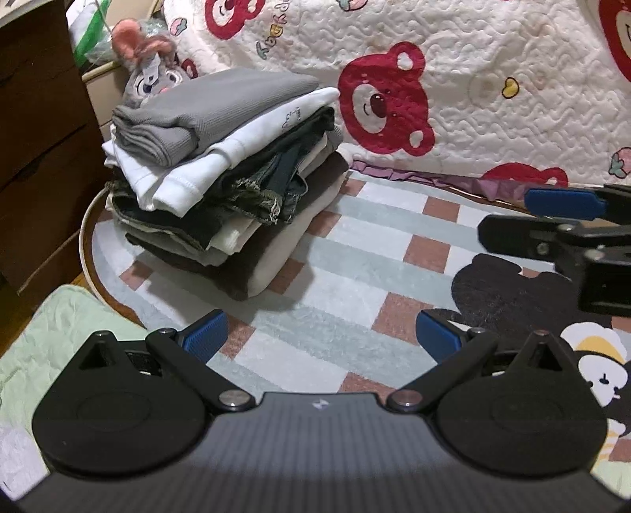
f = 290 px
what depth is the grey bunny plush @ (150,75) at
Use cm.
Roughly 55.1 cm

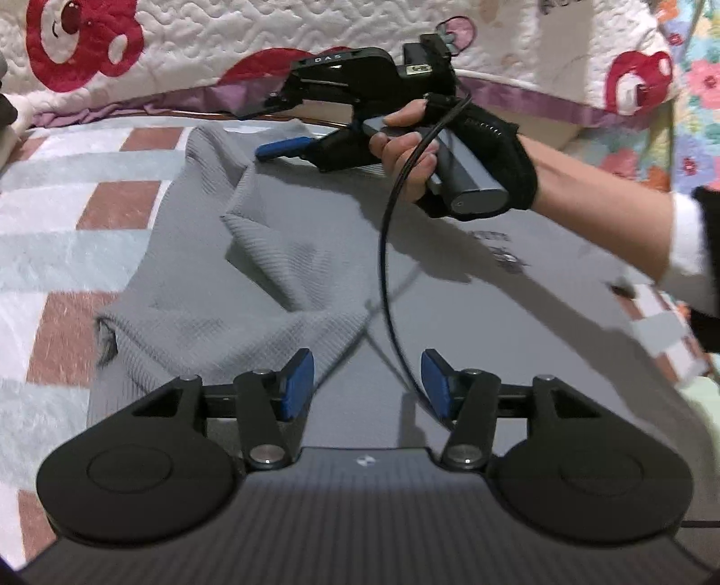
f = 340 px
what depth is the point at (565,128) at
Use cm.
Roughly 52.9 cm

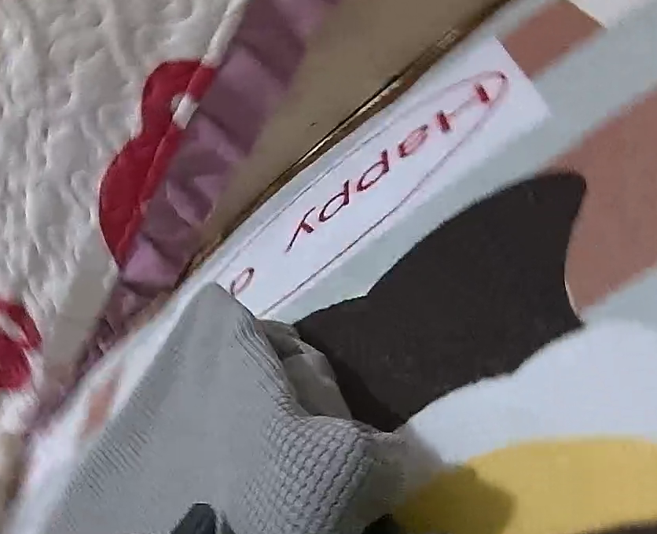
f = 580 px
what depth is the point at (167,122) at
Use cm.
Roughly 40.6 cm

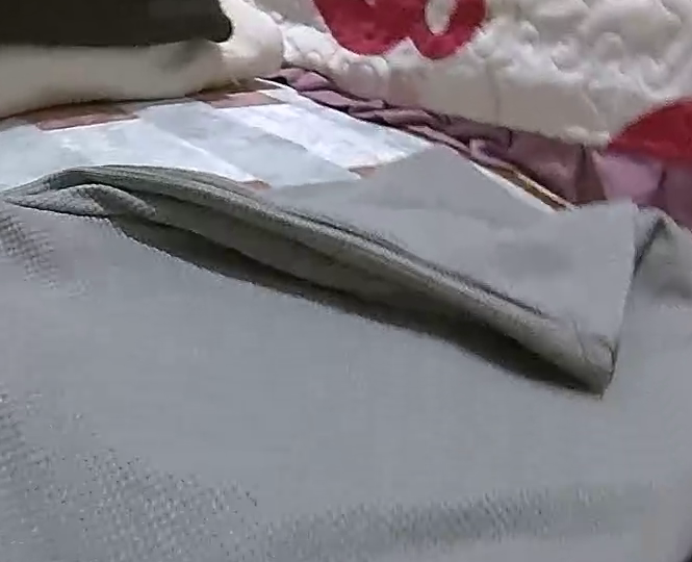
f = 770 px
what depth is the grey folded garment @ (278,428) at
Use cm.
Roughly 19.0 cm

